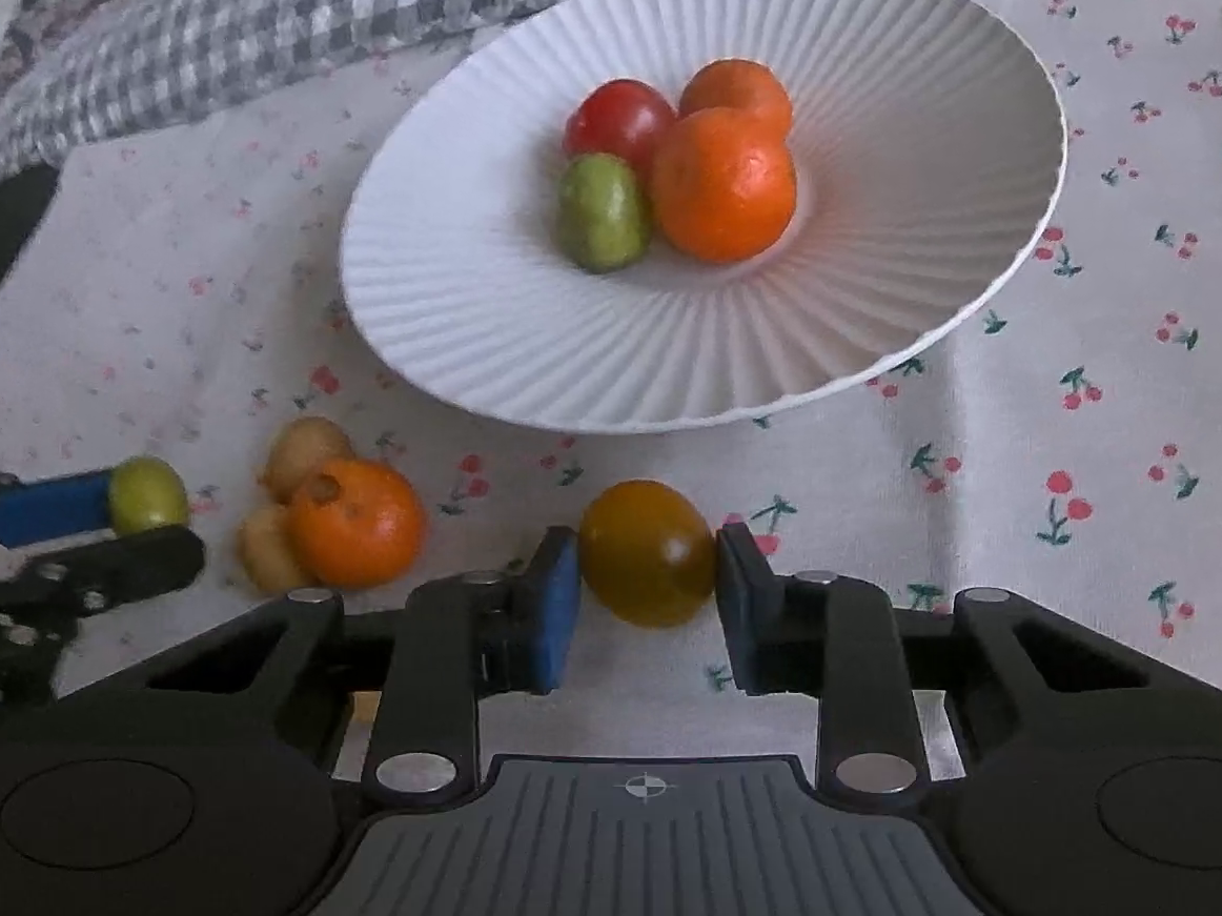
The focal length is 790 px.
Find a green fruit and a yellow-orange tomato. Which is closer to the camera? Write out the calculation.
Green fruit: at (602, 211), depth ~ 21.4 cm
Yellow-orange tomato: at (647, 548), depth ~ 13.0 cm
Depths: 13.0 < 21.4
Closer to the camera: yellow-orange tomato
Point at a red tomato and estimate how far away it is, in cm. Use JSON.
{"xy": [616, 123], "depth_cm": 23.0}
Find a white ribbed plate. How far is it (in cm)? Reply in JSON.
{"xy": [909, 48], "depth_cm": 22.8}
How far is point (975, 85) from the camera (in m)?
0.206
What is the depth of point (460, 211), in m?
0.241
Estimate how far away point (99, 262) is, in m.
0.370
